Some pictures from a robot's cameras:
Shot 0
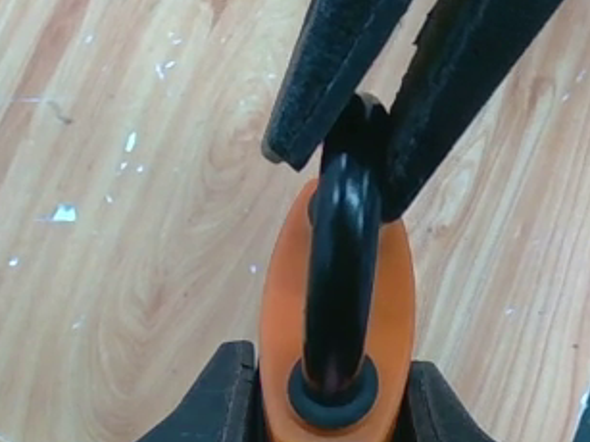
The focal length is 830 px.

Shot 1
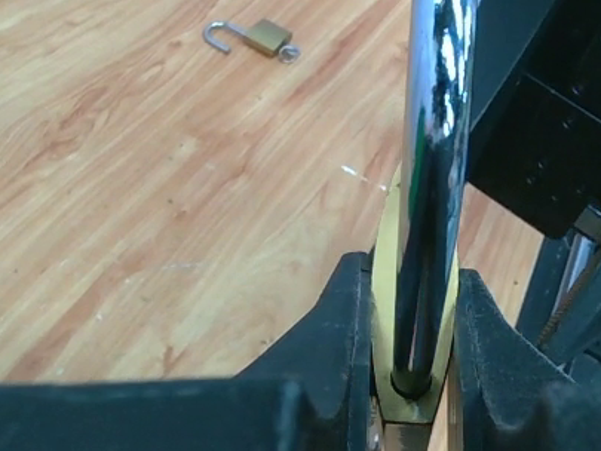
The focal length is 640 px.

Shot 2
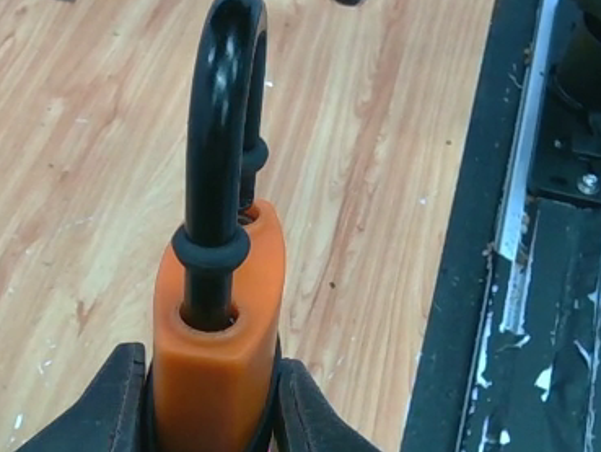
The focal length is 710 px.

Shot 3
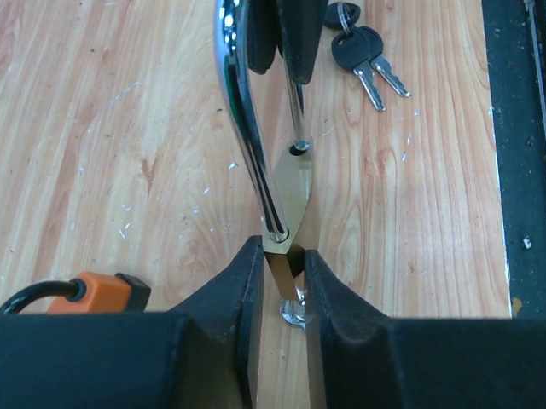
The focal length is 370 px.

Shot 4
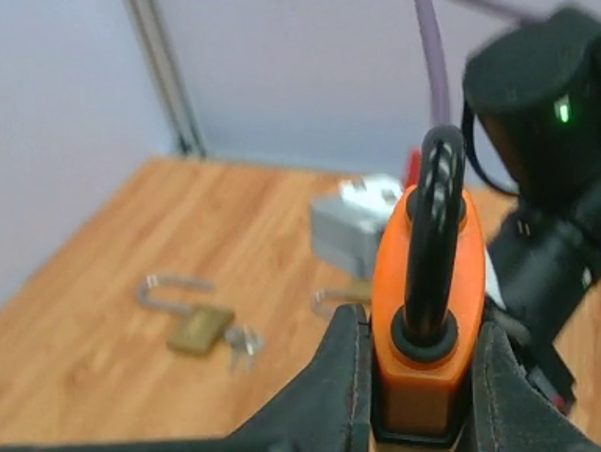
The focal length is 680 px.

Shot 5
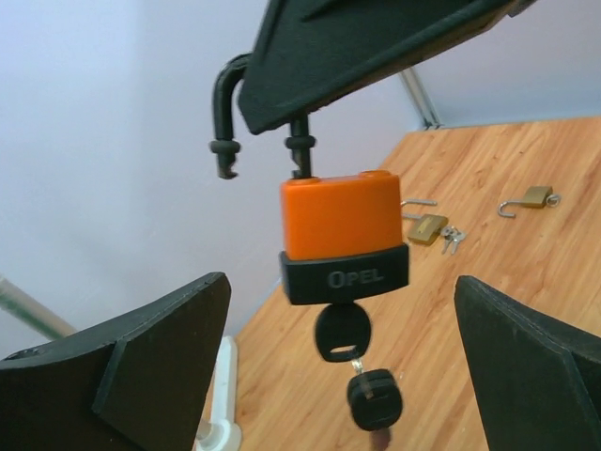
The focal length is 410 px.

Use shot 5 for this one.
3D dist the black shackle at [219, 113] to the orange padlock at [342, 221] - 5 centimeters
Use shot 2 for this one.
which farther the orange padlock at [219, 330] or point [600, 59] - Point [600, 59]
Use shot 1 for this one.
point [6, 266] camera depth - 44 centimeters
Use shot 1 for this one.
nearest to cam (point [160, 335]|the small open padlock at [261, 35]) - Point [160, 335]
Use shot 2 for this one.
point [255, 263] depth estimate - 11 centimeters
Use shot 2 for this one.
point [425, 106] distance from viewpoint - 53 centimeters
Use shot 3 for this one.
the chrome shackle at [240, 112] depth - 8 centimeters
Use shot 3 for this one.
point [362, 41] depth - 21 centimeters
